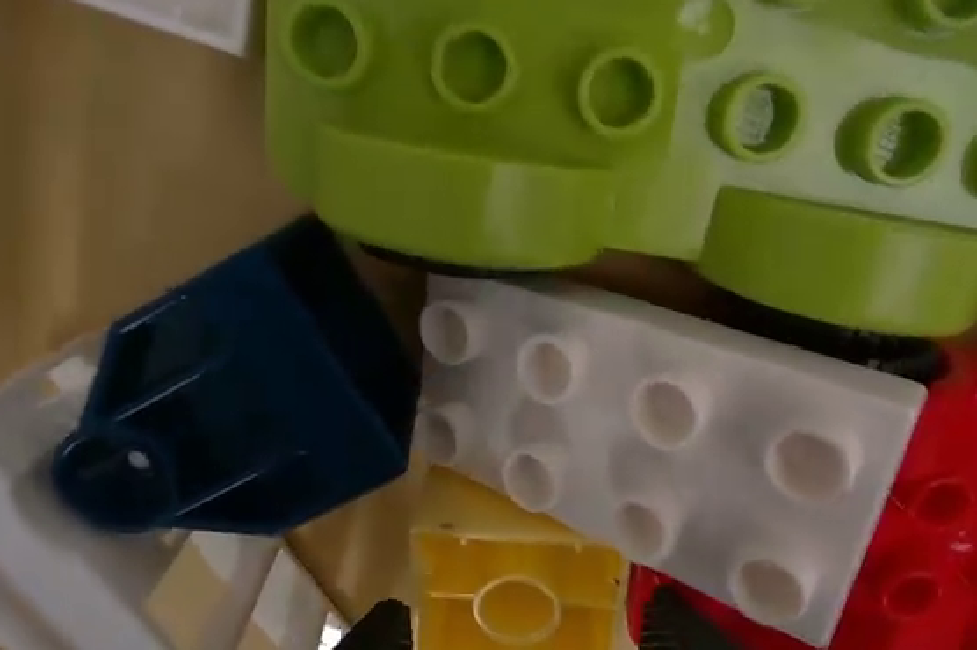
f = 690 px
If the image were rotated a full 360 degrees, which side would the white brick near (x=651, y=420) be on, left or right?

Right

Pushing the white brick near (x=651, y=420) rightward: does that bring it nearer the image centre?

No

